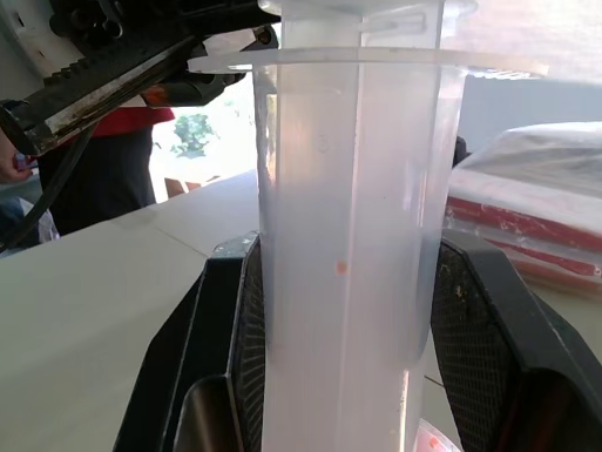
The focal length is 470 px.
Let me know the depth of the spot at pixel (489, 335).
The estimated depth of the spot at pixel (489, 335) from the camera is 6.5 centimeters.
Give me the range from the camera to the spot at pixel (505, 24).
The camera sees the spot at pixel (505, 24) at a depth of 76.8 centimeters.
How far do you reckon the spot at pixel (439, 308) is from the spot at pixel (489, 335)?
distance from the spot at pixel (439, 308) to the spot at pixel (489, 335) is roughly 2.3 centimeters
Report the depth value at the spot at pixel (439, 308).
The depth of the spot at pixel (439, 308) is 8.8 centimeters.
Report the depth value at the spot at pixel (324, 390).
The spot at pixel (324, 390) sits 8.9 centimeters from the camera.
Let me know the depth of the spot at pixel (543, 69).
Along the camera's viewing axis, the spot at pixel (543, 69) is 7.9 centimeters out.
